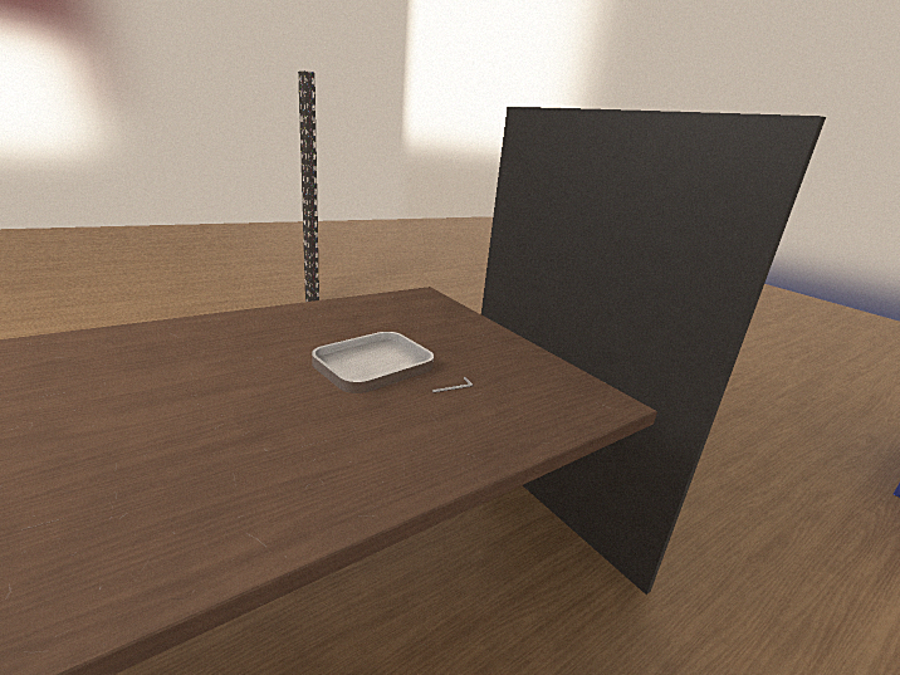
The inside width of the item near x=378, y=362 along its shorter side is 151 mm.
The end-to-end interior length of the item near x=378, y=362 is 191 mm.
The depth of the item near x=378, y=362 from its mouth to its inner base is 17 mm.
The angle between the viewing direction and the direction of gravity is 66°.
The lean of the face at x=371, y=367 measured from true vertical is 90°.
